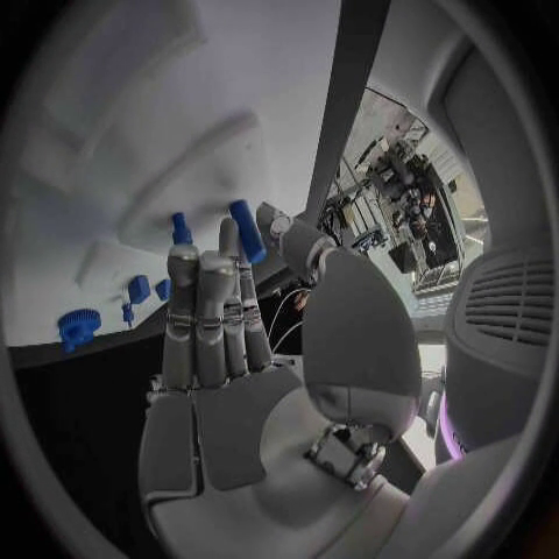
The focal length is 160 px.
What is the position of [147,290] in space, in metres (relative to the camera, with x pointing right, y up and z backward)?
(-0.125, -0.009, -0.123)

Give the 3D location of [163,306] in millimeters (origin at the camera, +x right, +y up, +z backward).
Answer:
(-225, -46, -268)

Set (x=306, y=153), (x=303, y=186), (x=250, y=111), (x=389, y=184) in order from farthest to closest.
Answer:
(x=389, y=184) > (x=303, y=186) > (x=306, y=153) > (x=250, y=111)

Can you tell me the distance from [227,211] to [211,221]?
0.053ft

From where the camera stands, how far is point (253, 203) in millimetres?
140

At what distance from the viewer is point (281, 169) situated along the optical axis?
0.121 meters

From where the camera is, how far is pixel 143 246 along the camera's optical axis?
99mm

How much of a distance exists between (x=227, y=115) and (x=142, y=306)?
0.257 m

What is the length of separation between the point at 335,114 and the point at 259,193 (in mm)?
86

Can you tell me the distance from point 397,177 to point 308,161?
8.037 feet

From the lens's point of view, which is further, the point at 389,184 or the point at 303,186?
the point at 389,184

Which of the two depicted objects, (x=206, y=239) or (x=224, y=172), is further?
(x=206, y=239)

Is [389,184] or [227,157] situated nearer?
[227,157]

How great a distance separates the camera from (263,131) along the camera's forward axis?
0.081 metres

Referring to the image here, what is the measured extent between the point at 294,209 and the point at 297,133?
109 mm

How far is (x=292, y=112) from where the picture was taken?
3.02 inches

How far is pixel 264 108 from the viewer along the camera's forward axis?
6.8 cm

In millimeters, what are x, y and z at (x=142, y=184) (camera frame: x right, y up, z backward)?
(-74, 42, -63)

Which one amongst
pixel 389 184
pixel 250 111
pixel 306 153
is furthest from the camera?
pixel 389 184

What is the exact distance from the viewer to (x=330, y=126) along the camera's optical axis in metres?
0.102

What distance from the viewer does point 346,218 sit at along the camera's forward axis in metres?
1.179

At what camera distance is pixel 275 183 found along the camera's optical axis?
0.134 metres

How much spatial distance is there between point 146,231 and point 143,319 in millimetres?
264
